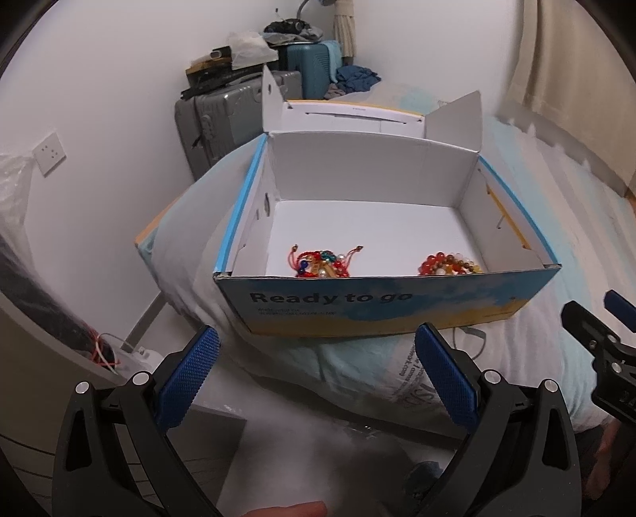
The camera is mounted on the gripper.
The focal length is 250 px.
1. Less than 20 centimetres from the camera: is that where the surface at 156,96 is?
no
2. I want to know how far the surface at 332,162 is from the camera. Measure in cm.
33.5 centimetres
3. Distance between the surface at 156,96 and the surface at 327,164 please
Measure in cm.
67.5 centimetres
4. Give me the range from the camera to the surface at 515,243. Measure in cm.
24.1 centimetres
5. What's the depth of the surface at 327,164 in this frame, in cm?
33.7 centimetres
6. Report the depth value at the surface at 452,88. Measure in cm.
89.6 centimetres
7. What depth would a depth sensor at the camera report for the surface at 126,245, in cm?
64.4 centimetres
8. What's the distance from my viewpoint to the surface at 517,289, in cm?
18.9 centimetres
